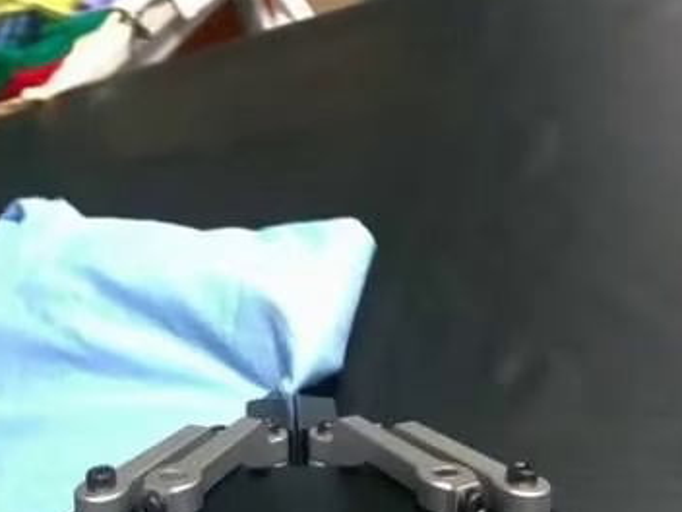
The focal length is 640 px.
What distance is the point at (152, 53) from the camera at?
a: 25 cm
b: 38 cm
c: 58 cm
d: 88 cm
d

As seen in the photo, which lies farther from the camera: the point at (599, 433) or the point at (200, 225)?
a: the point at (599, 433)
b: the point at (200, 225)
b

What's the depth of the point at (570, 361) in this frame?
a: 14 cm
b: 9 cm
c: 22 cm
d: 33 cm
c

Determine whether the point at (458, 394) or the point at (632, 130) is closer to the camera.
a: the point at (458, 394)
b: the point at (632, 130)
a

